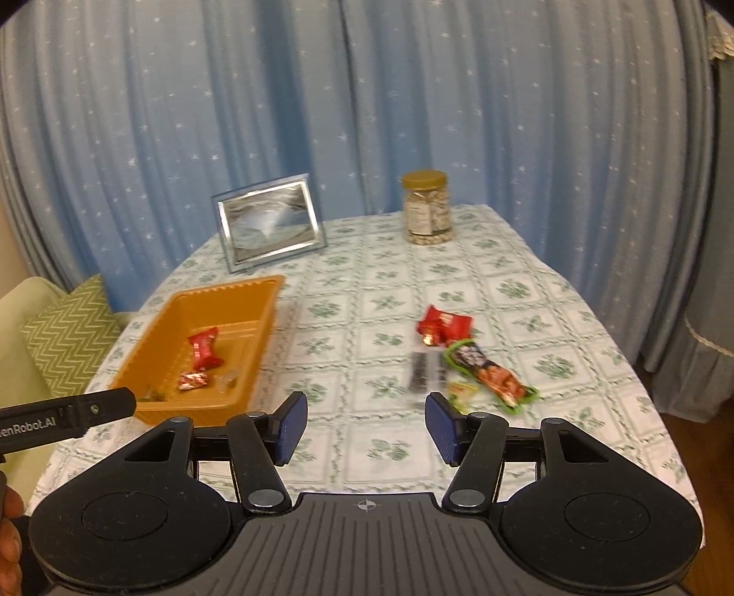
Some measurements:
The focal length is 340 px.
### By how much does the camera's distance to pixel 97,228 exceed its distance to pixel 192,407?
63.8 centimetres

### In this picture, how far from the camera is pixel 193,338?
45.6 centimetres

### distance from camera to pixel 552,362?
36.7 centimetres

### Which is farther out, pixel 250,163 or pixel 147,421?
pixel 250,163

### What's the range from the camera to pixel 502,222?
73.8 centimetres

